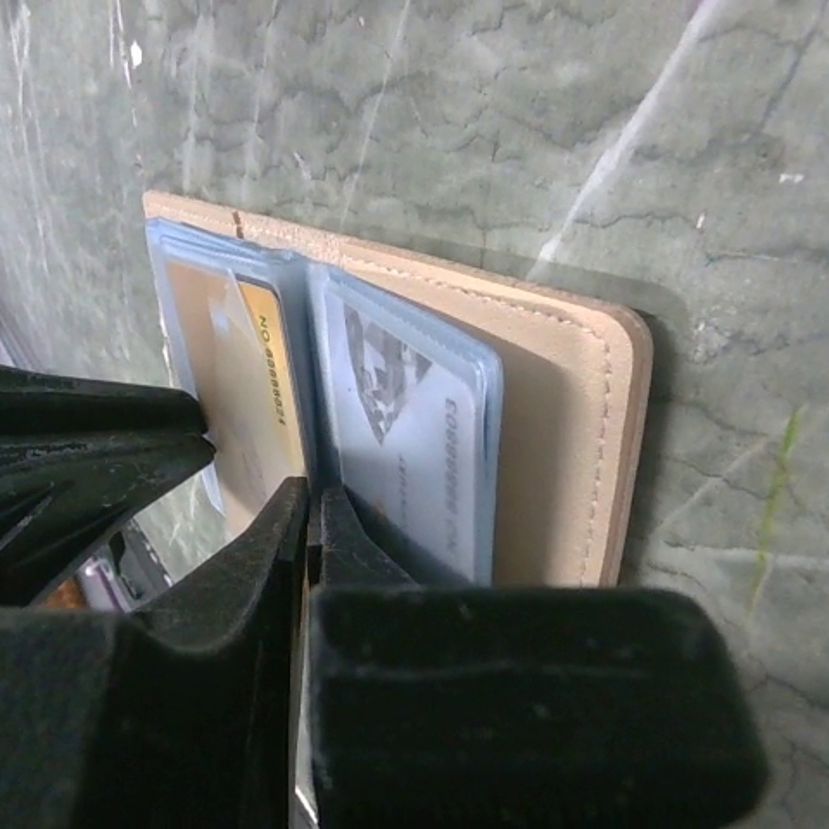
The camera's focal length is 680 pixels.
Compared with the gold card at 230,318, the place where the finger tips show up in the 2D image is lower.
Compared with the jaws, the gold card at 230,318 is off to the left.
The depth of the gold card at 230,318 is 14.9 centimetres.
